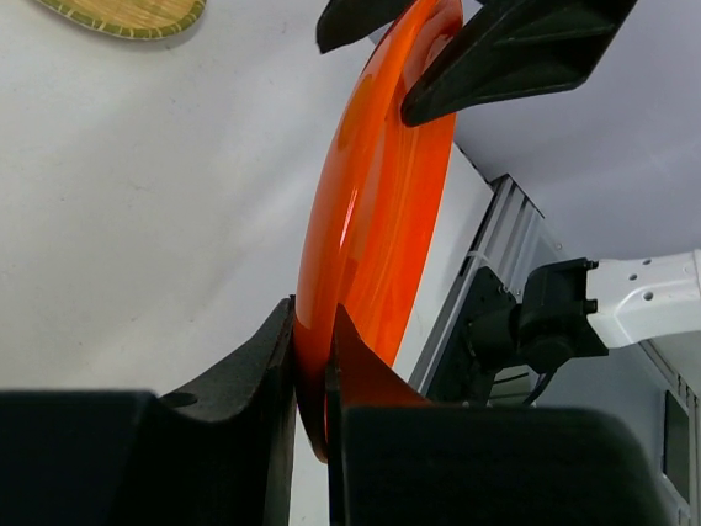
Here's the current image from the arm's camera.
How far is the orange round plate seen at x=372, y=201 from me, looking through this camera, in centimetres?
about 17.5 cm
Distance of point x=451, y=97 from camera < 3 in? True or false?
false
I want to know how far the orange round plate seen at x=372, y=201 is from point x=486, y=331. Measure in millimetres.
about 369 mm
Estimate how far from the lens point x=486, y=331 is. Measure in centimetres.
about 50.6 cm
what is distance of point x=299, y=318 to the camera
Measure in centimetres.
about 11.2 cm
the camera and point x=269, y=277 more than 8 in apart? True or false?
true
